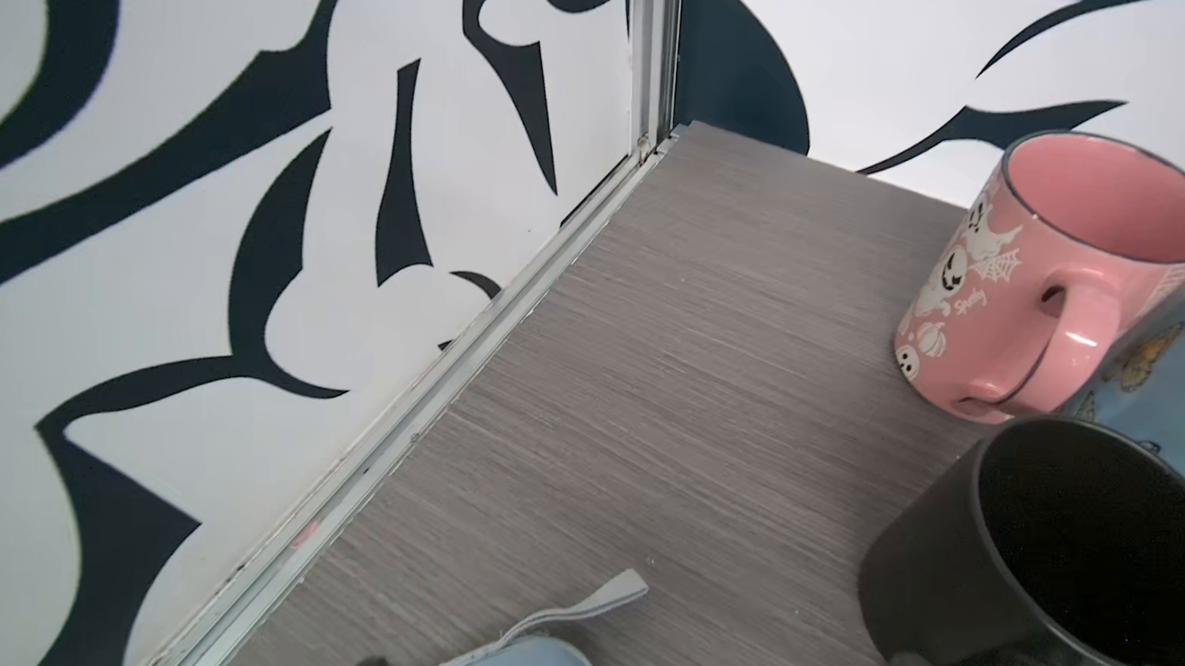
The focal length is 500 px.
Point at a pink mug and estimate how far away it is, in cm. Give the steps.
Position in the image: (1085, 264)
Edge pixels: (975, 203), (1113, 342)
Span in the image = sqrt((1113 - 975)**2 + (342 - 203)**2) = 196 px
Actual span ~ 8.4 cm
Depth = focal length * actual span / span in the image = 500 * 8.4 / 196 = 21.4 cm
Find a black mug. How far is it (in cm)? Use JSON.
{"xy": [1120, 578], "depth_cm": 18.8}
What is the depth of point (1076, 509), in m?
0.197
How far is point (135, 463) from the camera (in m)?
0.223
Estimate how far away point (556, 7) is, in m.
0.353
